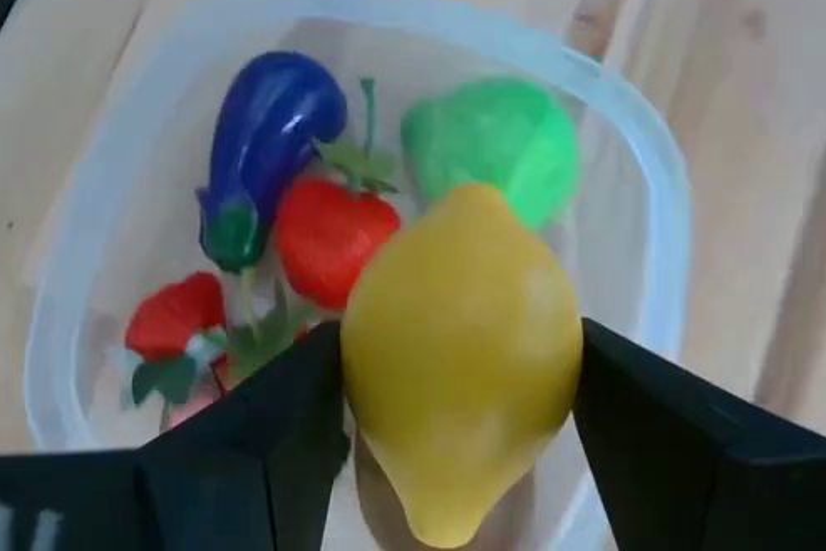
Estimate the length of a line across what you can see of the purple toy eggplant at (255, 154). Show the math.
True size ≈ 6.8 cm
Opposite edges: (199, 242), (316, 61)
Size in pixels = √((316 − 199)² + (242 − 61)²) = 216 px
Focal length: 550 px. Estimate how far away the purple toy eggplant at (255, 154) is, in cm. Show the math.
Depth = focal length × true size / size in pixels = 550 × 6.8 / 216 = 17.3 cm
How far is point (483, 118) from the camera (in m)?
0.154
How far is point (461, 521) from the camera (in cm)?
9.0
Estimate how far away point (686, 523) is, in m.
0.066
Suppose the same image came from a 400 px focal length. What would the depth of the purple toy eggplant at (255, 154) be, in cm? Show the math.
Depth = focal length × true size / size in pixels = 400 × 6.8 / 216 = 12.6 cm
